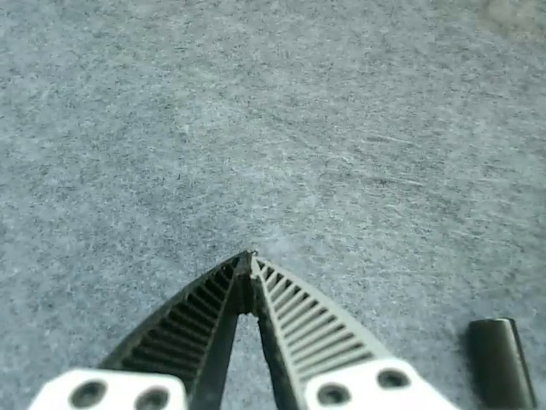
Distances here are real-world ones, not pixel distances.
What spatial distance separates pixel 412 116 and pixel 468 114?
0.031 m

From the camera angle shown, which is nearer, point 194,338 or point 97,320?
point 194,338

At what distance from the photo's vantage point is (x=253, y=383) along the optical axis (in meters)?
0.162

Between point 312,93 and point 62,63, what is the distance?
0.154 m

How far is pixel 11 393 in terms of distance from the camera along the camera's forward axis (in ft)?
0.527

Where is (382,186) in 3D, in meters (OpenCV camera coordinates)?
(0.056, -0.010, 0.199)

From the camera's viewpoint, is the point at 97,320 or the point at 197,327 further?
the point at 97,320

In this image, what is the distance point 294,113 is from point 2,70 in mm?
182

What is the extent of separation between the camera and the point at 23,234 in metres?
0.191

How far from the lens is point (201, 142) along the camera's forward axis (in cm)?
21.2

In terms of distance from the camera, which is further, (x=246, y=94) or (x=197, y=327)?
(x=246, y=94)

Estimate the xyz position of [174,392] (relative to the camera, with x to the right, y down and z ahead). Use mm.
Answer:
(-18, 34, 71)

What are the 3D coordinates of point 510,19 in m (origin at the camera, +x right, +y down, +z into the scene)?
(0.151, -0.119, 0.246)

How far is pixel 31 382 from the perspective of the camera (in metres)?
0.163

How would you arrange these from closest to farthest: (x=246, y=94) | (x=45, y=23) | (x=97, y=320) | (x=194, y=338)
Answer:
(x=194, y=338) < (x=97, y=320) < (x=246, y=94) < (x=45, y=23)

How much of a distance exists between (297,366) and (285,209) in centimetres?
11.6

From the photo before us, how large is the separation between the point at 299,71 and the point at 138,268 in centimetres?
14.4

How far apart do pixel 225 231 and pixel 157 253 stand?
0.034 metres

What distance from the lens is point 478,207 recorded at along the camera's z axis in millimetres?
193

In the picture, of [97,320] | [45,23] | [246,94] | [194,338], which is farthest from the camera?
[45,23]

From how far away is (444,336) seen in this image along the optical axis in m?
0.168

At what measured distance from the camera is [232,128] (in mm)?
215

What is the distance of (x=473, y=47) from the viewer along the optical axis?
23.6cm
